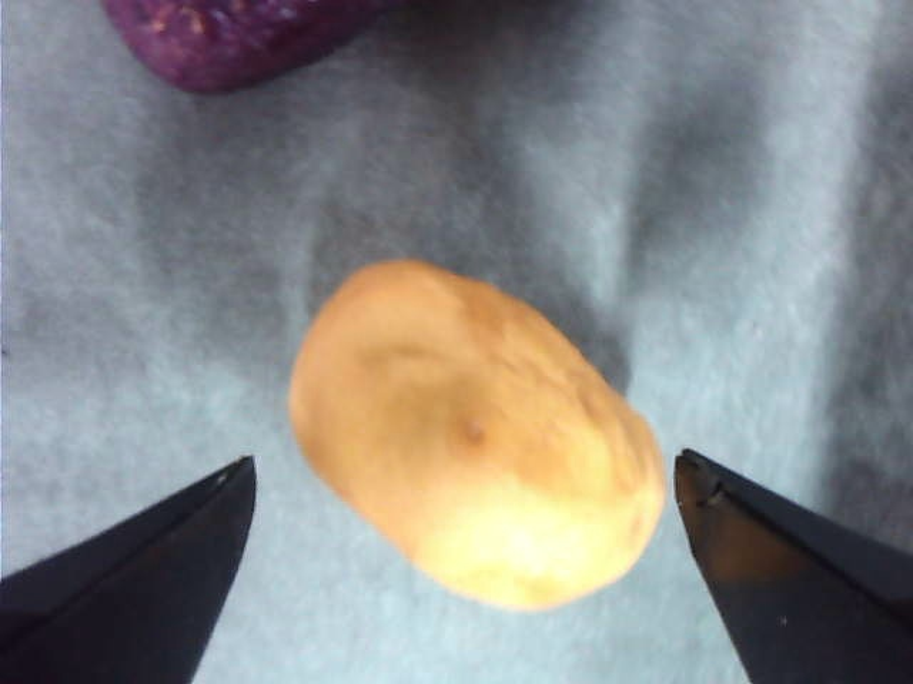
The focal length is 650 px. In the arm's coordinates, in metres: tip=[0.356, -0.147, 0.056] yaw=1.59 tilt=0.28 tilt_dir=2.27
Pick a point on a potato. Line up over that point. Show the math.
Potato: pixel (478, 435)
Going straight down, the gripper lands at: (467, 473)
Offset right in the image ≈ 0.000 m
Offset up in the image ≈ 0.012 m
Image right, in the arm's axes = (cos(yaw), sin(yaw)) = (cos(1.59), sin(1.59)) = (-0.019, 1.000)
Image up, in the arm's axes = (-sin(yaw), cos(yaw)) = (-1.000, -0.019)
Move = offset right * image right + offset up * image up = 0.000 * (-0.019, 1.000) + 0.012 * (-1.000, -0.019) = (-0.012, 0.000) m
Goal = tip + move = (0.356, -0.147) + (-0.012, 0.000) = (0.344, -0.147) m
Distance to move = sqrt((-0.012)^2 + 0.000^2) = 0.012 m
Lined up to begin with (within 0.02 m)? 0.012 < 0.02, so yes
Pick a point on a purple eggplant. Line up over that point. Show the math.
Purple eggplant: pixel (230, 34)
Going straight down, the gripper lands at: (467, 473)
Offset right in the image ≈ -0.040 m
Offset up in the image ≈ 0.086 m
Image right, in the arm's axes = (cos(yaw), sin(yaw)) = (cos(1.59), sin(1.59)) = (-0.019, 1.000)
Image up, in the arm's axes = (-sin(yaw), cos(yaw)) = (-1.000, -0.019)
Move = offset right * image right + offset up * image up = -0.040 * (-0.019, 1.000) + 0.086 * (-1.000, -0.019) = (-0.085, -0.042) m
Goal = tip + move = (0.356, -0.147) + (-0.085, -0.042) = (0.271, -0.189) m
Distance to move = sqrt((-0.085)^2 + (-0.042)^2) = 0.095 m
Lined up to begin with (within 0.02 m)? 0.095 >= 0.02, so no
